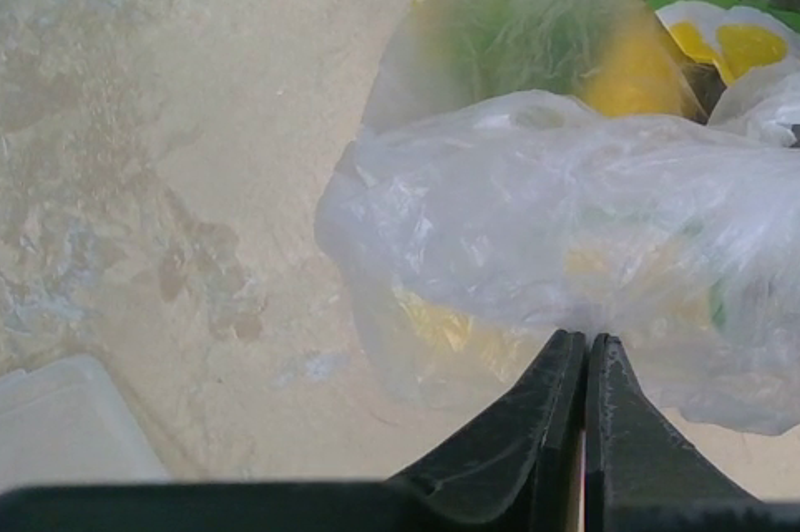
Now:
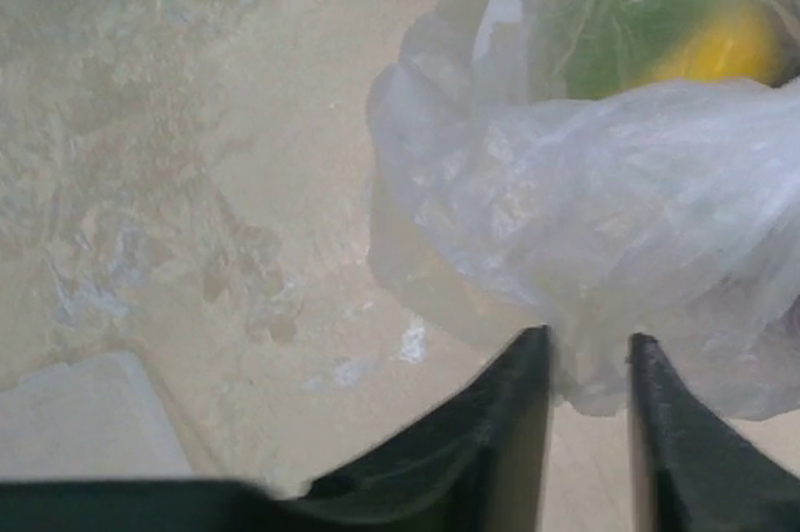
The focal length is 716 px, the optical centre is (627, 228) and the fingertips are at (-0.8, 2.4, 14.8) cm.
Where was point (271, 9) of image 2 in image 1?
out of view
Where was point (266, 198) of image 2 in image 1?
[218, 191]
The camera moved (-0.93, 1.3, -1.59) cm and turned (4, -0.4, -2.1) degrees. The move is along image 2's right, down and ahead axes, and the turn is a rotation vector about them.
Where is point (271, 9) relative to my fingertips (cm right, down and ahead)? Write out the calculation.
In image 1: out of view, so can't triangulate
Depth ~ 30.0 cm
Right of the camera ~ -15.1 cm
Down from the camera ~ -9.3 cm
Offset = (right, down, depth) - fingertips = (-15.1, -9.3, 30.0) - (-0.8, 2.4, 14.8) = (-14.3, -11.7, 15.2) cm
Would the fingertips close on that exact spot? no
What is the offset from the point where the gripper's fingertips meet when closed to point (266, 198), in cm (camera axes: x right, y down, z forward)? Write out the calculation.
In image 1: (218, 191)
Lens distortion: small
With the camera's turn undone = (218, 191) rotated by (-4, 0.4, 2.1) degrees = (226, 226)
Disparity in x = 226 - 266 = -40 px
Pixels from centre = 226 - 627 = -401 px
Depth = (focal length * move right - pixels from centre * move ahead) / disparity = (716 * (-0.93) - (-401) * (-1.59)) / (-40) = (-665.88 - 637.59) / (-40) = -1303.47 / (-40) = 32.6 cm
Right of the camera = (x - centre x) * depth / focal length = (266 - 627) * 32.6 / 716 = -16.4 cm
Down from the camera = (y - centre y) * depth / focal length = (198 - 228) * 32.6 / 716 = -1.4 cm
Offset = (right, down, depth) - fingertips = (-16.4, -1.4, 32.6) - (-0.8, 2.4, 14.8) = (-15.6, -3.8, 17.8) cm
Would the fingertips close on that exact spot? no
